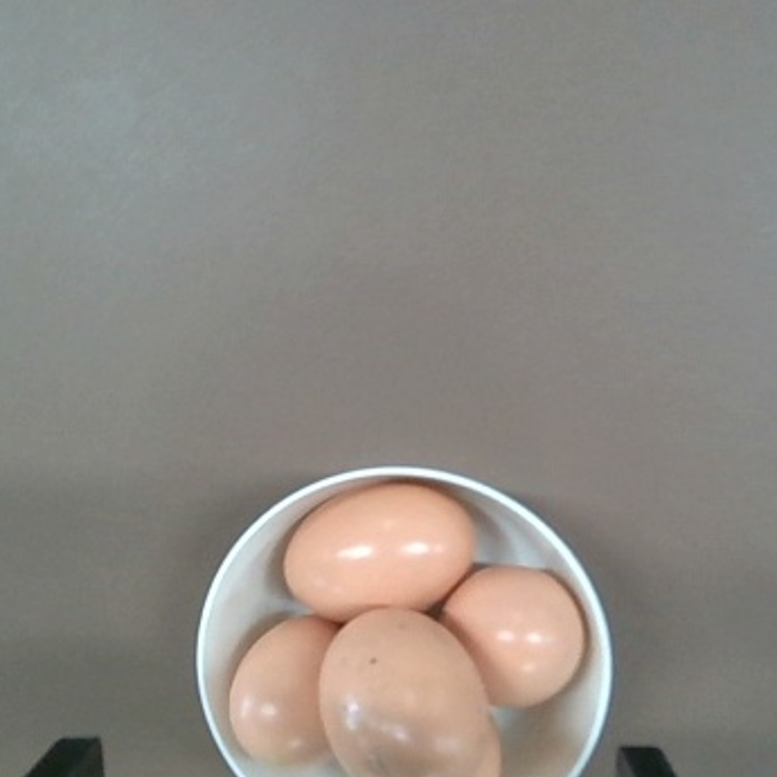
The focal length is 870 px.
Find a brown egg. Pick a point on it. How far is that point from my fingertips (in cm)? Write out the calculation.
Where the fingertips would meet: pixel (366, 762), depth ≈ 16.4 cm
Brown egg: pixel (516, 620), depth ≈ 24.5 cm
Ahead = object depth - fingertip depth = 24.5 - 16.4 = 8.1 cm
Right of the fingertips ≈ 3.7 cm
Down from the fingertips ≈ -1.1 cm
Distance = √(ahead² + right² + down²) = √(8.1² + 3.7² + (-1.1)²) = 9.0 cm
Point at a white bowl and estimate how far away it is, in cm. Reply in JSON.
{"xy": [550, 739], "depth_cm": 26.2}
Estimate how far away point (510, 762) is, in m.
0.267
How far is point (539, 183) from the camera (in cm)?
27.4
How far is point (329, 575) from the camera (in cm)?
25.4
